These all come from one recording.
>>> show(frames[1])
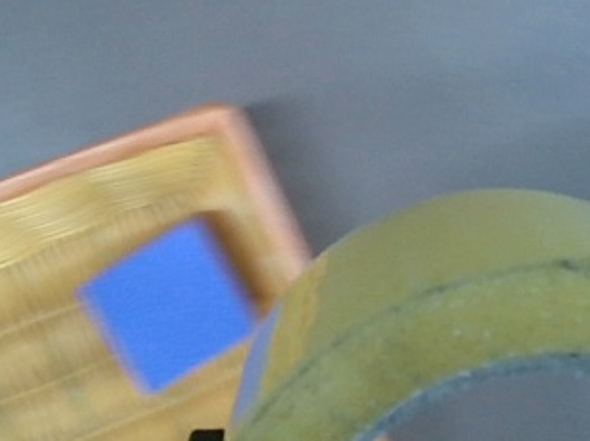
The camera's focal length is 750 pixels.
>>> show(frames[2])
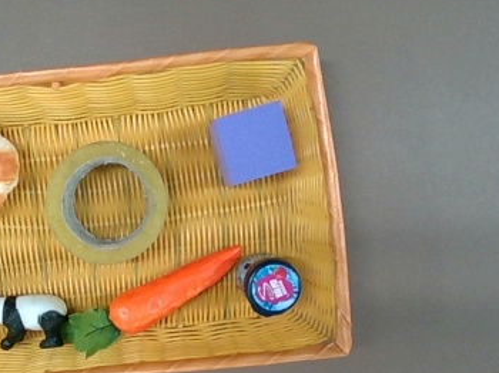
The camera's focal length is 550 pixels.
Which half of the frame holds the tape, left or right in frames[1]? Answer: Right
